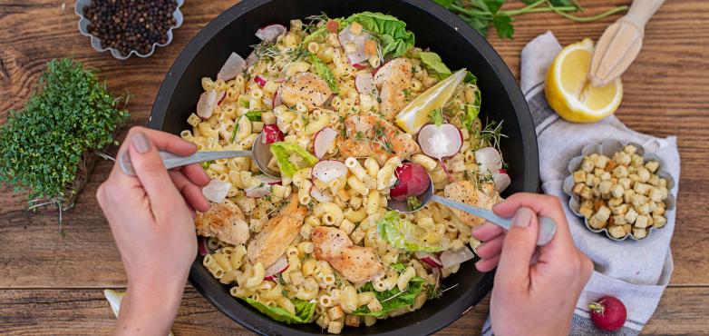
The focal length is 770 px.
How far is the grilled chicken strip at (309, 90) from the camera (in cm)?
57.2
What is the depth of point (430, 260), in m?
0.580
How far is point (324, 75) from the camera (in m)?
0.589
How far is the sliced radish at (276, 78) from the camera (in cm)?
59.7
